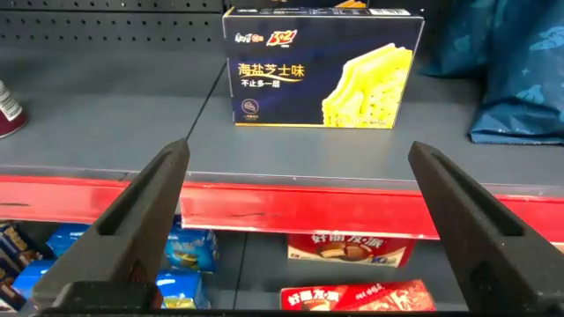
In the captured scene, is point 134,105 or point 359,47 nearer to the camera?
point 359,47

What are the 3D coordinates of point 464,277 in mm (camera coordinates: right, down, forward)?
(55, 36, 85)

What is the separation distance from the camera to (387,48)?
234 mm

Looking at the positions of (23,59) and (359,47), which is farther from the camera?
(23,59)

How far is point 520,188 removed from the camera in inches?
8.71

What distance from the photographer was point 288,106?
27.2cm

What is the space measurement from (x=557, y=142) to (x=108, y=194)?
39.7 cm

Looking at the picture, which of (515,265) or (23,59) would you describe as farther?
(23,59)

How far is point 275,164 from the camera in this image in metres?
0.244

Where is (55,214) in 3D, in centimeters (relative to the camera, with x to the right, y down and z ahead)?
(-20.4, 5.1, 25.9)

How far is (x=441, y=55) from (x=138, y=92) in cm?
37.8

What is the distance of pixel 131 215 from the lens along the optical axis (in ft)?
0.269

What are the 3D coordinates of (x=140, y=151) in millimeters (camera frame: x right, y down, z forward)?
(-129, -5, 263)

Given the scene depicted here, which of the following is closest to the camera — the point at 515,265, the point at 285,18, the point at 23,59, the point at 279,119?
the point at 515,265

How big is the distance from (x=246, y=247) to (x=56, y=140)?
41.1 centimetres

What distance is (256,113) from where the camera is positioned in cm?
27.9

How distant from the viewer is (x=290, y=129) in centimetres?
28.3

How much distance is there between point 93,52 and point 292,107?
0.381 meters

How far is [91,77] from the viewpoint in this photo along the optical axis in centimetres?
38.5

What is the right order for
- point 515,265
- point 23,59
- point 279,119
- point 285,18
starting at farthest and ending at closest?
point 23,59 → point 279,119 → point 285,18 → point 515,265

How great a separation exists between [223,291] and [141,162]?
38.2cm

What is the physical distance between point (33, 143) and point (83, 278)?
29.1cm

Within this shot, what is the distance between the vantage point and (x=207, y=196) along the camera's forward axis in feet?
0.771
